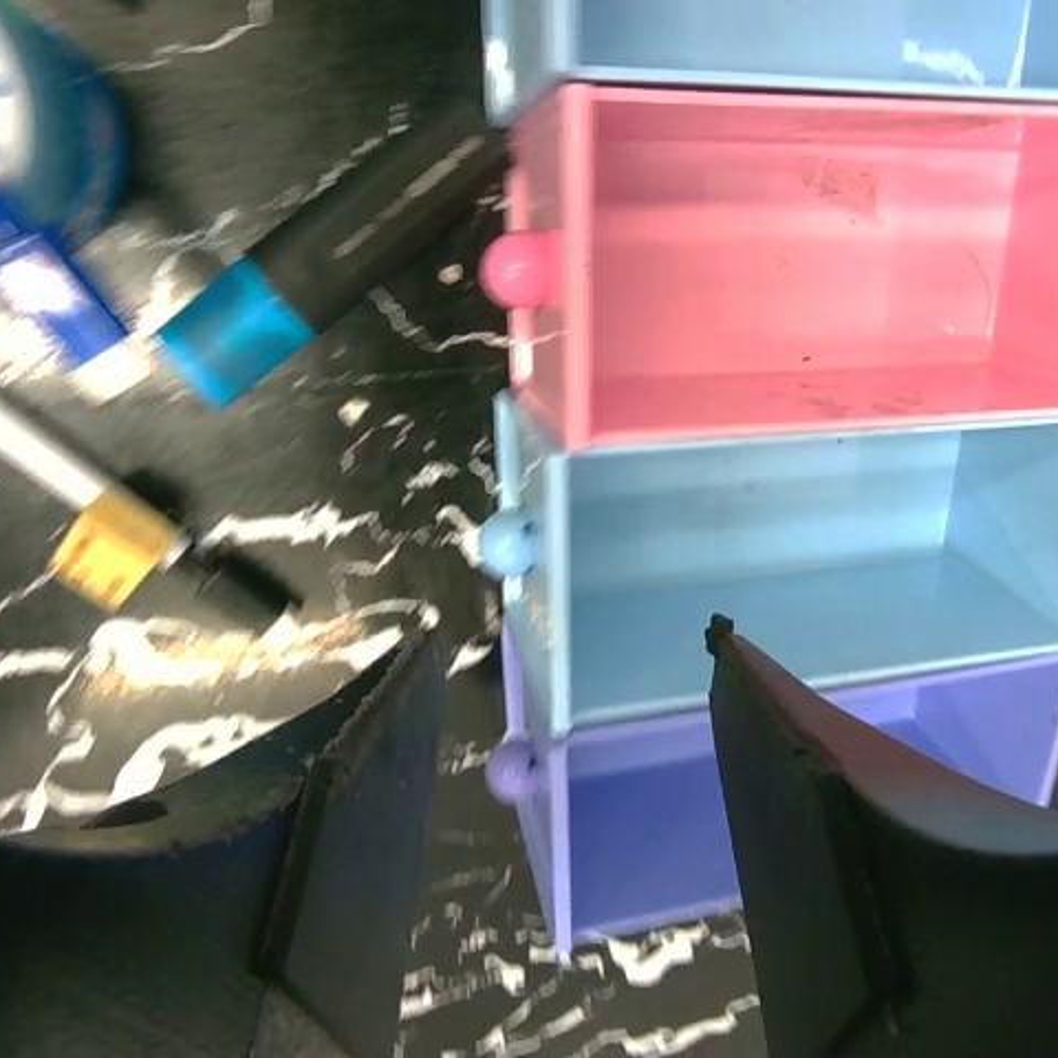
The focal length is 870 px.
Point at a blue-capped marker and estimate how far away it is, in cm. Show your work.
Pixel: (349, 236)
Edges: (184, 378), (486, 122)
Size in pixels = sqrt((486 - 184)**2 + (378 - 122)**2) = 396 px
Actual size ~ 10.4 cm
Distance = focal length * actual size / size in pixels = 870 * 10.4 / 396 = 22.8 cm
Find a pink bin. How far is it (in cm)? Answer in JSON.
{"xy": [721, 263], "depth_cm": 26.2}
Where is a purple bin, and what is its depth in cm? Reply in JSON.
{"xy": [620, 805], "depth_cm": 31.5}
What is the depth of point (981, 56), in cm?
25.8
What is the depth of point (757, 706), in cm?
11.0
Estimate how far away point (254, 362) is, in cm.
23.0
